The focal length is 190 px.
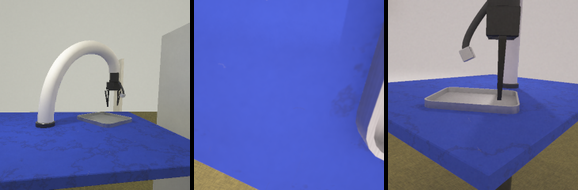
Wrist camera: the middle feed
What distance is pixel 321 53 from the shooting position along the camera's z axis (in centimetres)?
12.7

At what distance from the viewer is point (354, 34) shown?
12.3cm

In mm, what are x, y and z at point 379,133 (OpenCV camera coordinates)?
(71, 30, 159)

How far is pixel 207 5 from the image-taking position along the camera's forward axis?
0.108m

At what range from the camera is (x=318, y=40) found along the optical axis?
0.404ft

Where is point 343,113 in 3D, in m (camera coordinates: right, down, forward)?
(0.041, 0.014, 0.151)

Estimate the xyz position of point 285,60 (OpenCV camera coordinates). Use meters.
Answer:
(-0.003, -0.023, 0.128)

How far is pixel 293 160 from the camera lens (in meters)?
0.171

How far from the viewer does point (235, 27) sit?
115 mm

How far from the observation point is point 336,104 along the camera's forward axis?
0.147m

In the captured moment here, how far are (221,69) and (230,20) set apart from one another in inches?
1.30

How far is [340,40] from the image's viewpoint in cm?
12.4

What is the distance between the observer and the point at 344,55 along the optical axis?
0.425ft
